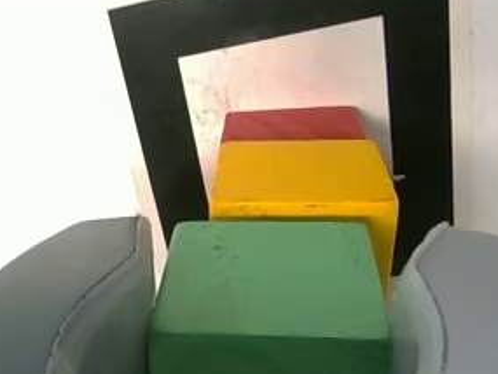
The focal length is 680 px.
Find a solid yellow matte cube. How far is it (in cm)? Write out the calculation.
Pixel: (269, 180)
Edge pixels: (213, 187), (397, 219)
Apparent size = sqrt((397 - 213)^2 + (219 - 187)^2) = 187 px
Actual size: about 4.1 cm
Depth = focal length * actual size / apparent size = 680 * 4.1 / 187 = 14.9 cm
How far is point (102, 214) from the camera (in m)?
0.24
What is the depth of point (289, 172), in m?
0.16
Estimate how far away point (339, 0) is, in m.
0.20
